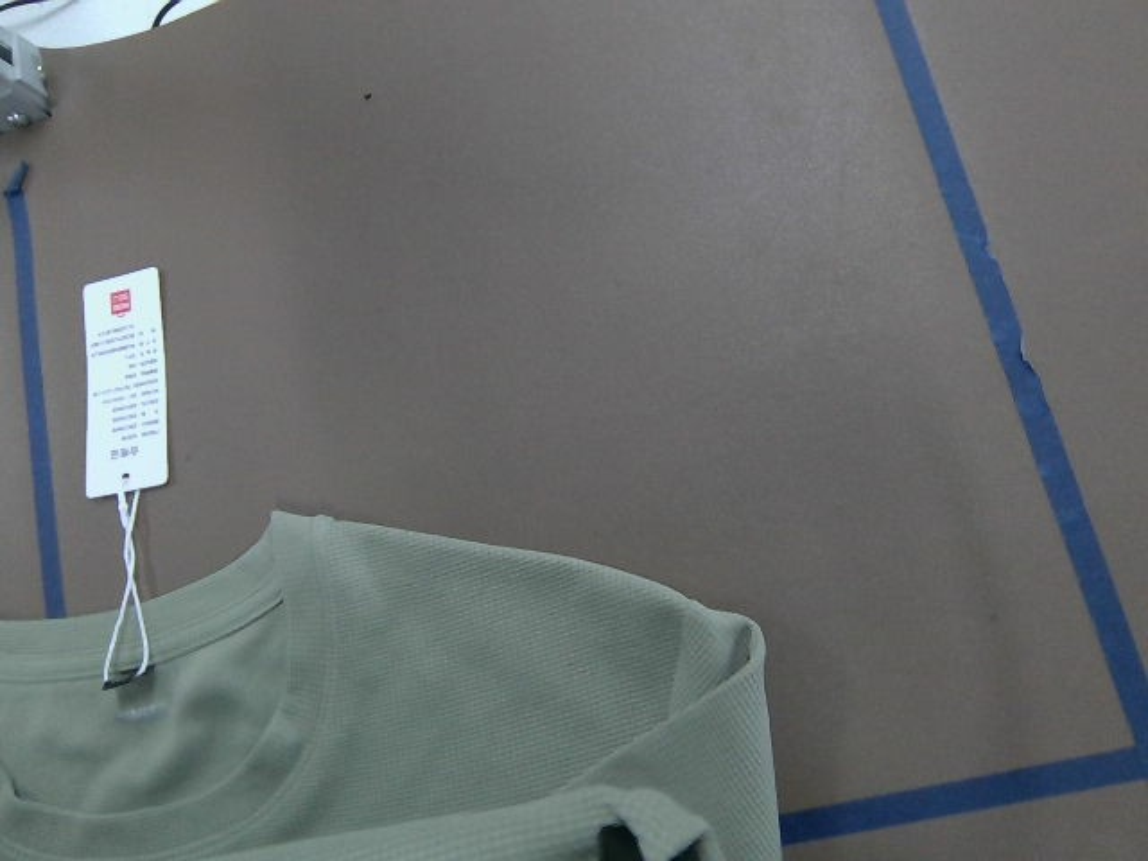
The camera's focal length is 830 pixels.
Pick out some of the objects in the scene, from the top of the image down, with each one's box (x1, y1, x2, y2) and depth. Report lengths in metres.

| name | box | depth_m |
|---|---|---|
| white clothing tag | [83, 267, 169, 499] | 0.362 |
| green shirt | [0, 513, 780, 861] | 0.316 |

